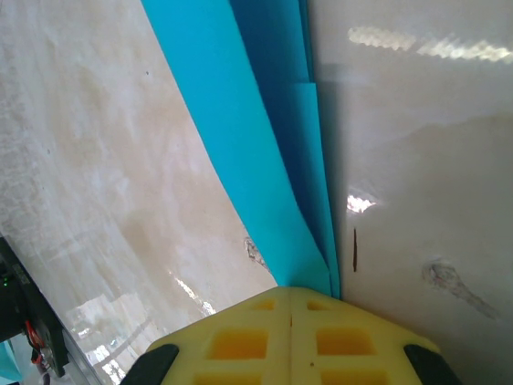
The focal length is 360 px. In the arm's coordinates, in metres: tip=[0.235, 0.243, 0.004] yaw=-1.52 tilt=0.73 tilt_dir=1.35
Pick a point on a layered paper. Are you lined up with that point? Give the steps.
Layered paper: at (246, 111)
Spot straight below the gripper: (295, 304)
Offset right in the image ~ -0.005 m
Offset up in the image ~ 0.050 m
Image right, in the arm's axes = (cos(yaw), sin(yaw)) = (cos(-1.52), sin(-1.52)) = (0.051, -0.999)
Image up, in the arm's axes = (-sin(yaw), cos(yaw)) = (0.999, 0.051)
Move = offset right * image right + offset up * image up = -0.005 * (0.051, -0.999) + 0.050 * (0.999, 0.051) = (0.050, 0.008) m
New position = tip + move = (0.235, 0.243) + (0.050, 0.008) = (0.285, 0.251) m
Distance to move = sqrt(0.050**2 + 0.008**2) = 0.051 m
Lined up (within 0.02 m)? 0.051 >= 0.02, so no
